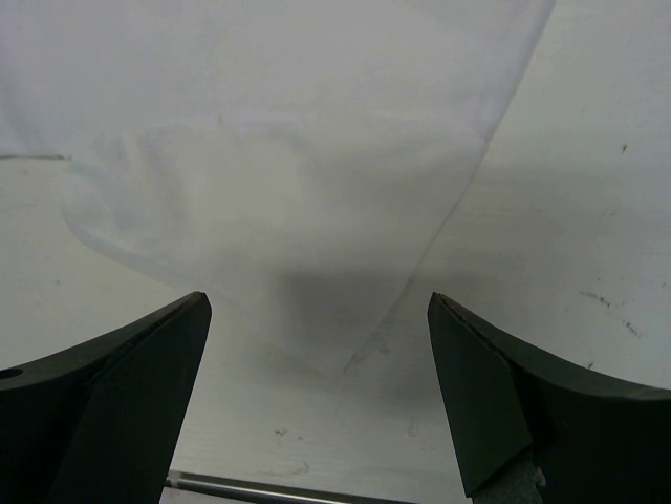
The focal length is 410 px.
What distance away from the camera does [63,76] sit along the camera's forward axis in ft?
0.630

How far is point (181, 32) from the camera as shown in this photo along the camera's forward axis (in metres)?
0.177

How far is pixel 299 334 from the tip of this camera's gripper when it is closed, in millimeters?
75

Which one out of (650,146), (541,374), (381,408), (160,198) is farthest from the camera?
(381,408)

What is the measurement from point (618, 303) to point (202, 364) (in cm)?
21.7

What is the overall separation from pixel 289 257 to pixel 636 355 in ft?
0.567

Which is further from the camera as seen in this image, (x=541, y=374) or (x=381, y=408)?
(x=381, y=408)

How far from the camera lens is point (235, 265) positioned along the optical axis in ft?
0.693

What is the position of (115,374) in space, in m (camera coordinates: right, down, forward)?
(-0.047, 0.025, 0.086)

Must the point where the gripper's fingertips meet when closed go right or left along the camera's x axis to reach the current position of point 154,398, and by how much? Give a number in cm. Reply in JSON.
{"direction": "left", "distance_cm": 4.1}

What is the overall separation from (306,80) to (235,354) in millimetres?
148

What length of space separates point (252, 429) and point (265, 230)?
5.00 inches

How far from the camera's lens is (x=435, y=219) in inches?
7.36

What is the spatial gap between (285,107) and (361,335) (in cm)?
11.7

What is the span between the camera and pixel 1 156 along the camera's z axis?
8.35 inches

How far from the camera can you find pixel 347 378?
0.224 metres

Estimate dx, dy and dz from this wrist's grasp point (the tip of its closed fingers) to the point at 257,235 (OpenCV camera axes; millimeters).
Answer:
(-33, -28, 54)

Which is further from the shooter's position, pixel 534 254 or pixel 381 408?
pixel 381 408

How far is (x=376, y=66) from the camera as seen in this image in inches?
6.67

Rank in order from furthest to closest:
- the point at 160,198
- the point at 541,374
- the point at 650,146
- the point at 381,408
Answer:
the point at 381,408 → the point at 160,198 → the point at 650,146 → the point at 541,374

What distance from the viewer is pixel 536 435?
7.2 centimetres

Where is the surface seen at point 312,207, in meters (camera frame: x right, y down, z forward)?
(-0.011, -0.024, 0.194)

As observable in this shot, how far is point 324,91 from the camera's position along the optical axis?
0.176 meters

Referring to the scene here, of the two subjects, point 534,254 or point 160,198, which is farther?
point 160,198

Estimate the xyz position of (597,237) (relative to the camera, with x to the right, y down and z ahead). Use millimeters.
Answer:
(114, -9, 178)

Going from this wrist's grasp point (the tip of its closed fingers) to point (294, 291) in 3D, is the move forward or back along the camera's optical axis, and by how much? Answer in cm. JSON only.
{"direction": "forward", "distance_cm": 6.2}

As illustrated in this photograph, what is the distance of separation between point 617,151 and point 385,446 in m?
0.188
